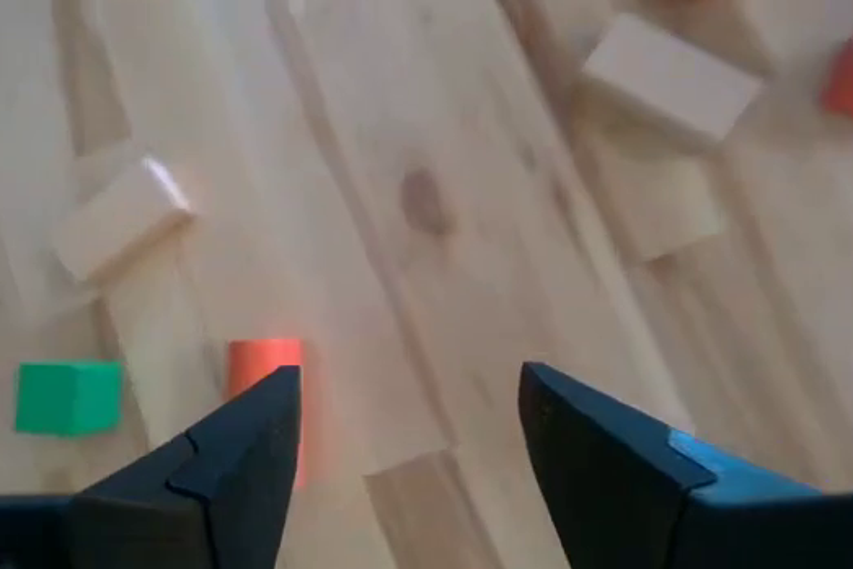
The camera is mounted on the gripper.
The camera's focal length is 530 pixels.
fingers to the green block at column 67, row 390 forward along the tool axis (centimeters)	9.7
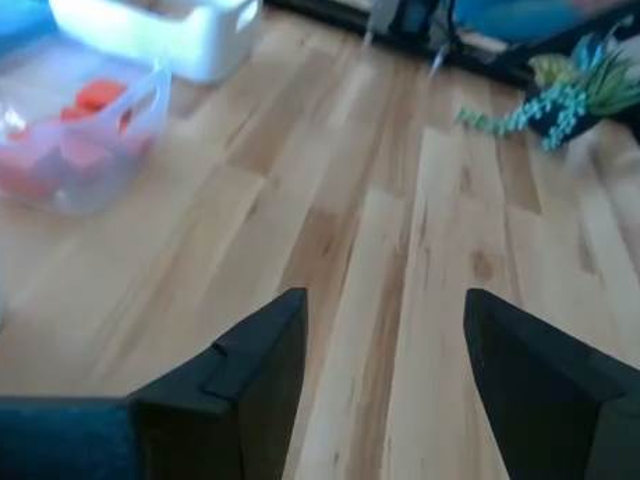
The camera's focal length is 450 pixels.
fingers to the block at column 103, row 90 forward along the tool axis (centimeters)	27.9
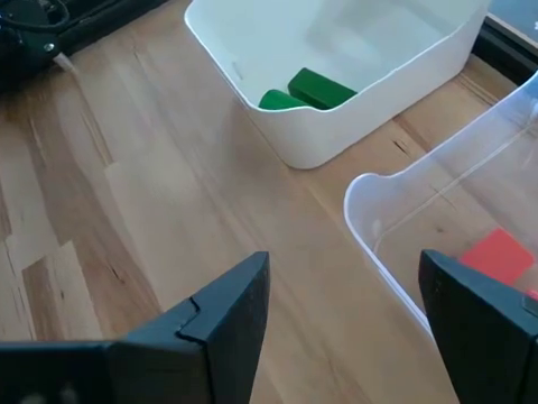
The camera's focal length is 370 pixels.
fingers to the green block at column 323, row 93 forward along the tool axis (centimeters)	20.8
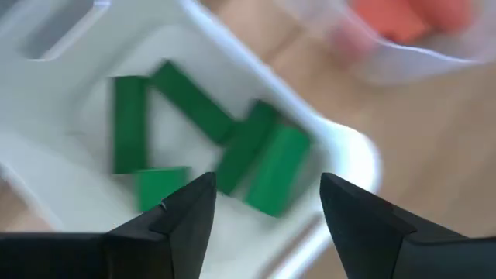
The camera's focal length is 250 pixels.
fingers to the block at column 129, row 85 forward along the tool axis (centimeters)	10.0
